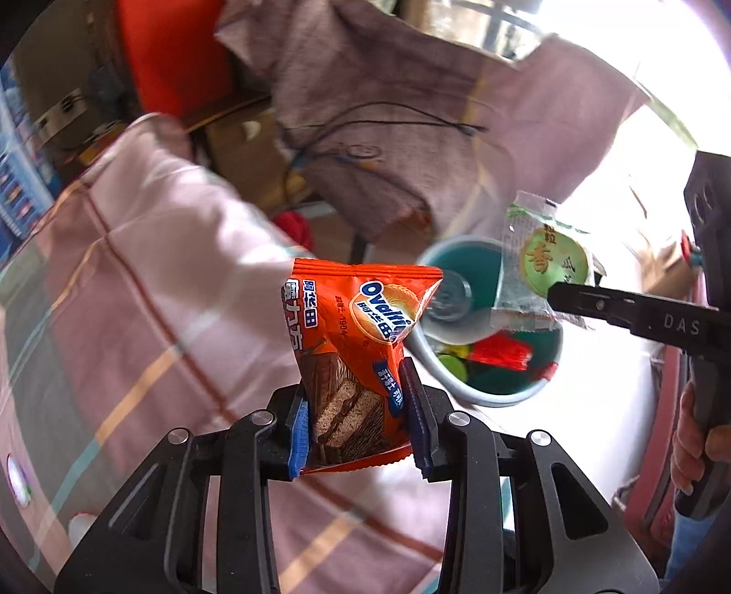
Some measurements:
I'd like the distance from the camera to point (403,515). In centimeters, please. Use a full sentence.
Point (403,515) sits 15.5 centimeters from the camera.

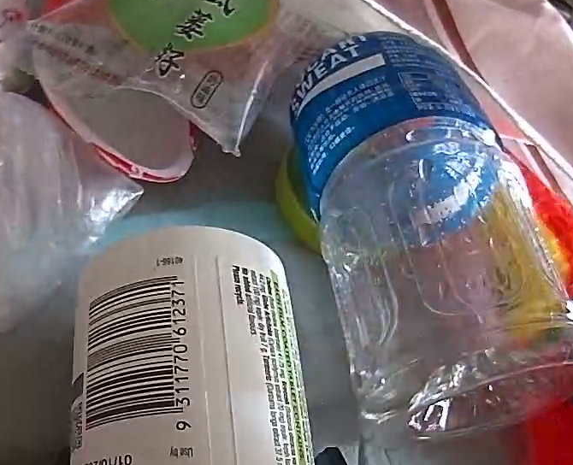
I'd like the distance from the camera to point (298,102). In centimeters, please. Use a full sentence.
Point (298,102) sits 16.3 centimeters from the camera.

